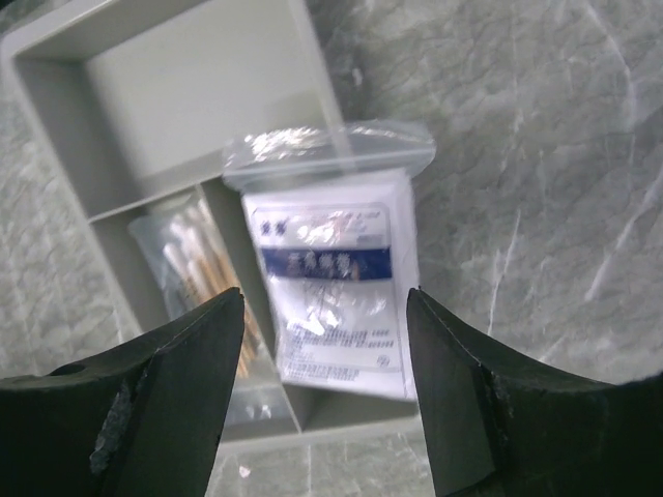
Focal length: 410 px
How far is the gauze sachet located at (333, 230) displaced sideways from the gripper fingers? Right by 3 mm.
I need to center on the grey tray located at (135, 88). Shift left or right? Left.
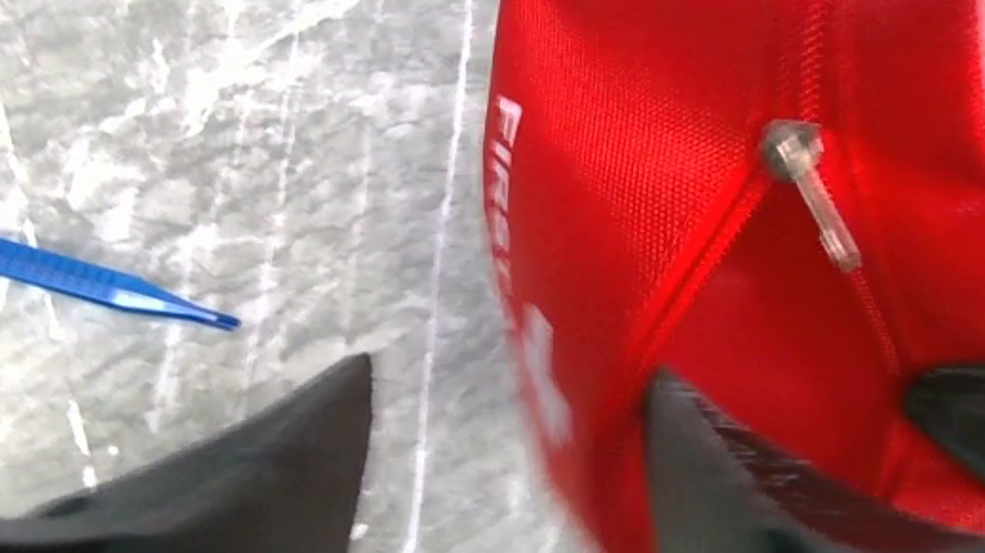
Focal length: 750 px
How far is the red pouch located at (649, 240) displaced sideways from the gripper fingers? Right by 26 mm.
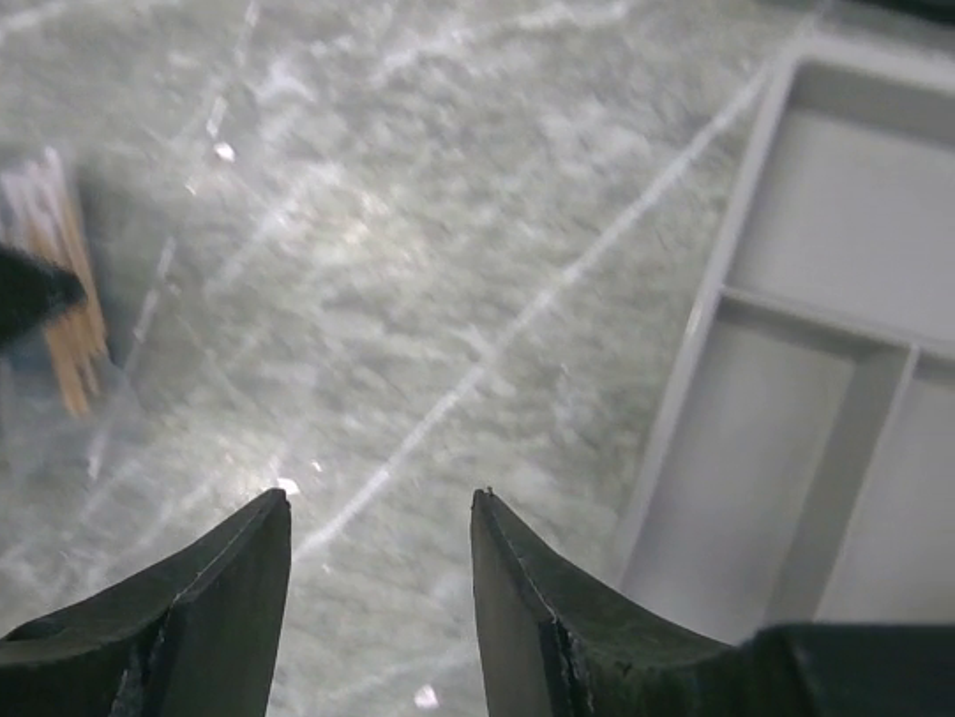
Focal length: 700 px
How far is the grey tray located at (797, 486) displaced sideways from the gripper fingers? Right by 157 mm.
